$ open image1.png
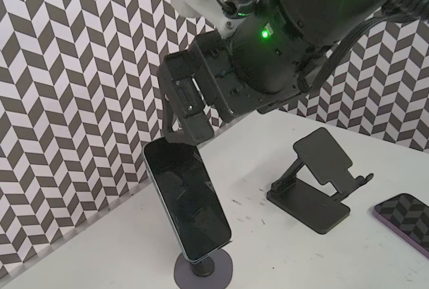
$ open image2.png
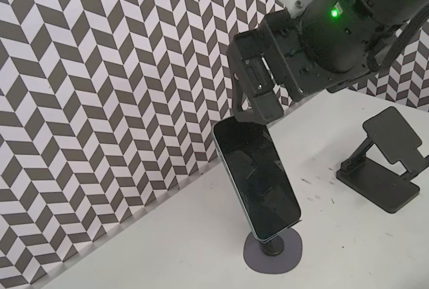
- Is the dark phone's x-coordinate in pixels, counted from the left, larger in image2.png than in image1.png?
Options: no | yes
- yes
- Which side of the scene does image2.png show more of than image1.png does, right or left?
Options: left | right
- left
